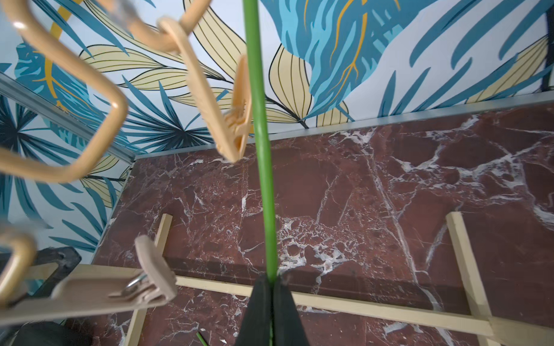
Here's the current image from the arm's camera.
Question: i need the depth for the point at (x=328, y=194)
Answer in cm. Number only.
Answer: 42.3

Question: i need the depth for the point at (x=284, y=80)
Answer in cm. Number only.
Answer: 42.1

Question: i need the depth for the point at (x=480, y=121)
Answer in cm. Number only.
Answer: 38.8

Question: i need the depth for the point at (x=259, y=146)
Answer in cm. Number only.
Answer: 6.4

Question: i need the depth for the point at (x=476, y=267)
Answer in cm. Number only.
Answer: 28.7

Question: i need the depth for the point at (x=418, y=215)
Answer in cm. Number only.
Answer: 35.7

